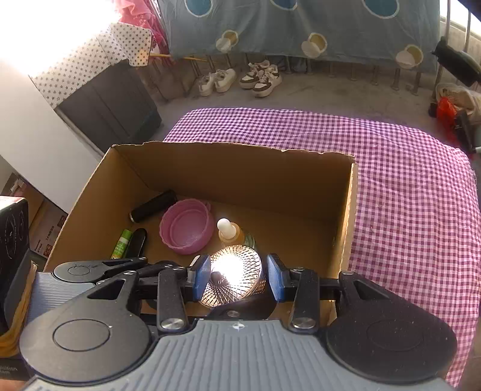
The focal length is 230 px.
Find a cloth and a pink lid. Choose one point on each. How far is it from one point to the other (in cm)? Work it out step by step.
Cloth: at (416, 242), depth ≈ 20.1 cm
Pink lid: at (188, 223), depth ≈ 28.6 cm
Difference across the image ≈ 27.6 cm
Depth difference = 28.6 - 20.1 = 8.5 cm
Distance = sqrt(difference across the image^2 + depth difference^2) = sqrt(27.6^2 + 8.5^2) = 28.9 cm
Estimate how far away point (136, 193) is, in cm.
31.6
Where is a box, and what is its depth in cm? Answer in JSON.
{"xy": [294, 200], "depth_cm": 22.7}
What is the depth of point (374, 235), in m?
0.22
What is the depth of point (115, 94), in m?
0.89
